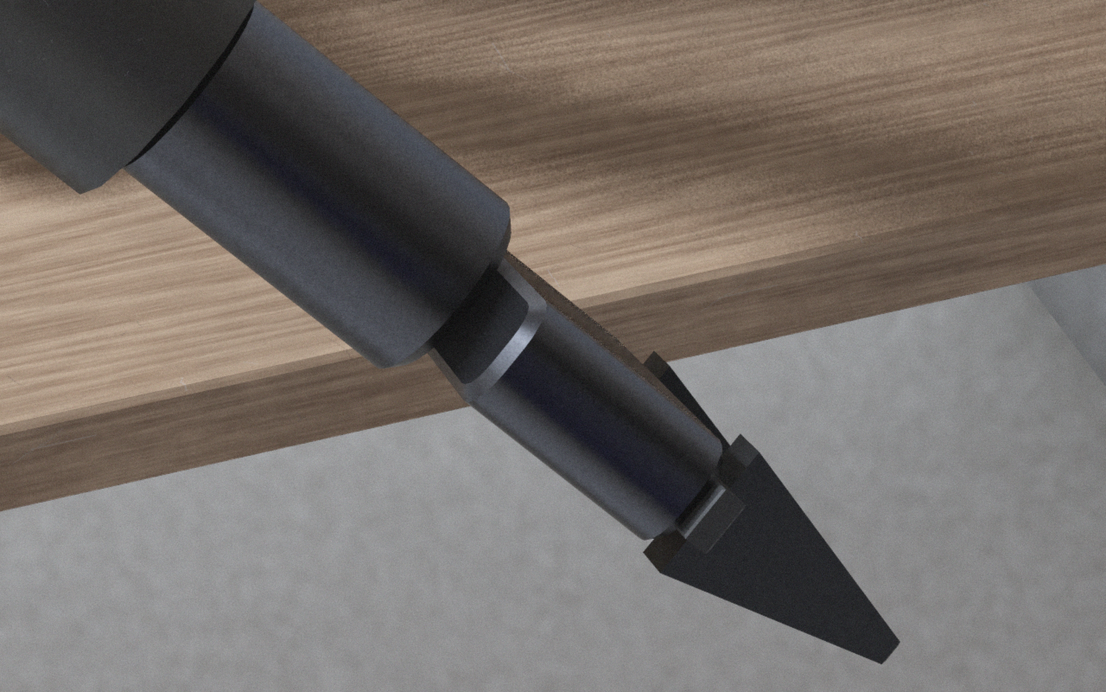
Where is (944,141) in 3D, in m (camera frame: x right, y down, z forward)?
(0.119, -0.062, 1.112)

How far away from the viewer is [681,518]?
27.62 inches

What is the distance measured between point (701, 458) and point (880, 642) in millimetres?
63

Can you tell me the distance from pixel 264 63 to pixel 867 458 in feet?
5.20

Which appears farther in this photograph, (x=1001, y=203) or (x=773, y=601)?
(x=1001, y=203)

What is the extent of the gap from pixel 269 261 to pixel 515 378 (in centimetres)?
6.1

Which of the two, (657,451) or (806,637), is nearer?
(657,451)

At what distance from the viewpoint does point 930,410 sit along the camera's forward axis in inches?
90.68

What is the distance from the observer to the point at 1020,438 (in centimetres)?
227.9

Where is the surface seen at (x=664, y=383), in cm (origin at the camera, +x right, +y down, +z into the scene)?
(2.4, 0.8, 78.4)

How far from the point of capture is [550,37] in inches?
45.87

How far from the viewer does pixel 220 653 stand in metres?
2.14

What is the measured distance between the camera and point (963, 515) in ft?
7.28

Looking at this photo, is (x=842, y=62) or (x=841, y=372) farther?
(x=841, y=372)

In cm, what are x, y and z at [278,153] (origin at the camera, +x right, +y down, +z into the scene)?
(-5.3, -3.7, 70.4)

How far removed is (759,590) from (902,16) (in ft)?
1.57

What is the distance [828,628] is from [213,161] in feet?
0.50

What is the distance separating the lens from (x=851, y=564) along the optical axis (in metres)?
2.19

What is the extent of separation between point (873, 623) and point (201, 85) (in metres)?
0.17

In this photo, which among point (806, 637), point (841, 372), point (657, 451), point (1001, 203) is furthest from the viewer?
point (841, 372)

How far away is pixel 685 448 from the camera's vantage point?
69.8 centimetres

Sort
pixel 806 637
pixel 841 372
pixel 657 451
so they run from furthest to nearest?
pixel 841 372 → pixel 806 637 → pixel 657 451

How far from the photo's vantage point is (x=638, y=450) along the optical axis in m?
0.69
